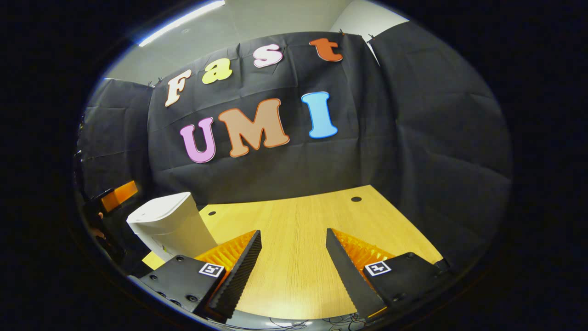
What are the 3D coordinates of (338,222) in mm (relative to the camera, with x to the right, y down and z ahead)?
(195, 186, 551)

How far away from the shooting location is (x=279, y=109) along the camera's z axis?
0.728m

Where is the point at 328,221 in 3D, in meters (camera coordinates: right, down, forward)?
(0.159, 0.186, 0.572)

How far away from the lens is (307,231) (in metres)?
0.539

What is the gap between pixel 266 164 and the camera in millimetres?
829

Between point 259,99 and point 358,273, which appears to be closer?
point 358,273

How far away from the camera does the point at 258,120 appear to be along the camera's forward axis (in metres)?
0.752

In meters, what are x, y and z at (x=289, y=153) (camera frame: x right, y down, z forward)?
(0.000, -0.165, 0.799)

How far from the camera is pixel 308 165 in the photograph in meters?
0.812

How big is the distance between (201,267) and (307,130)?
0.789m

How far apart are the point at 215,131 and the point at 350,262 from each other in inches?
36.54

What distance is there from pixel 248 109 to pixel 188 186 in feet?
2.335

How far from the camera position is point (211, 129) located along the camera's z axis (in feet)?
2.529

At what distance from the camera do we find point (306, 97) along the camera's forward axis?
27.37 inches

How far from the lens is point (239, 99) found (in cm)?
71.5

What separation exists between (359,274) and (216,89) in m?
1.069

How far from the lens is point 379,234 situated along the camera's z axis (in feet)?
1.363

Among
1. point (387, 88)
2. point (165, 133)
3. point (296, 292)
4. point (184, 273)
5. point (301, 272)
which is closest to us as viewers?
point (184, 273)

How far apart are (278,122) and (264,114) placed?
3.58 inches

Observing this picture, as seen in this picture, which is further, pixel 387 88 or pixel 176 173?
pixel 176 173

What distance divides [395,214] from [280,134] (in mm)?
700

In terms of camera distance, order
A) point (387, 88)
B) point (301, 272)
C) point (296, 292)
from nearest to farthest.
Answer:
point (296, 292), point (301, 272), point (387, 88)

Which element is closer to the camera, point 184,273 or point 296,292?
point 184,273
